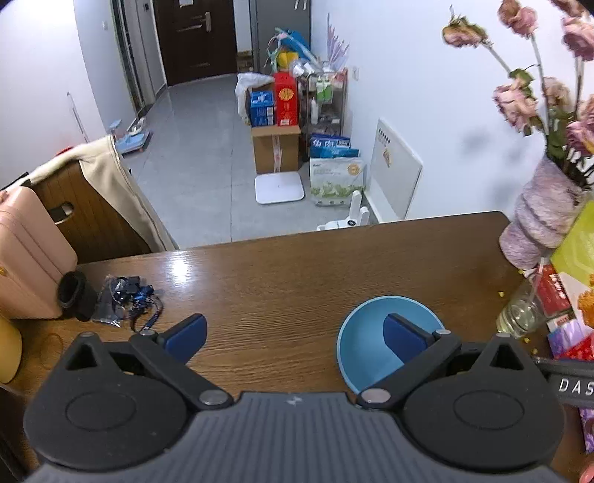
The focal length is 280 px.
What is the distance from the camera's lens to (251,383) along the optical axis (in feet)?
1.127

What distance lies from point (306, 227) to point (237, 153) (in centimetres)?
99.7

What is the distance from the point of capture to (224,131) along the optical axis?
2.376 m

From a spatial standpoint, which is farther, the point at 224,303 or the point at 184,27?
the point at 184,27

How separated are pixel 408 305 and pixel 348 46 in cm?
166.0

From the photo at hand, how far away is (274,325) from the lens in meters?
0.401

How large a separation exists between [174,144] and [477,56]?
8.056ft

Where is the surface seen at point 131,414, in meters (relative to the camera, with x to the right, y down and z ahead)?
(-0.036, 0.037, 0.045)

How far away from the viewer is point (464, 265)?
0.465 m

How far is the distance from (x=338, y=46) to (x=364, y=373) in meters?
1.919

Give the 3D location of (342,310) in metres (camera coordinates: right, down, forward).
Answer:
(0.071, 0.097, 0.416)

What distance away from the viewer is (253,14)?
1873 mm

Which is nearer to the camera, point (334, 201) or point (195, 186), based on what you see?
point (334, 201)

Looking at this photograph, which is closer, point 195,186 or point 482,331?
point 482,331

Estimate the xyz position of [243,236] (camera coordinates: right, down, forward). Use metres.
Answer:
(-0.297, -0.062, 1.530)

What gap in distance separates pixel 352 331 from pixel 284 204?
1406 millimetres

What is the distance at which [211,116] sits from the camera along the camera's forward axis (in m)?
2.664

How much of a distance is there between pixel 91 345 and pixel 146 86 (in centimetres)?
426.9

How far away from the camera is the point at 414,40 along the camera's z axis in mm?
752

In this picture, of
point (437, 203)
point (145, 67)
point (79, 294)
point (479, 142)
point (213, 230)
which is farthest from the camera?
point (145, 67)

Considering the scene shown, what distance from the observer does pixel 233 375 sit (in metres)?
0.351

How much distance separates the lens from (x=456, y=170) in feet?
2.489

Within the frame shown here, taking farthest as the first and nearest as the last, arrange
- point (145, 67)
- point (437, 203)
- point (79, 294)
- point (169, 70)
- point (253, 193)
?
point (169, 70) > point (145, 67) > point (253, 193) > point (437, 203) > point (79, 294)
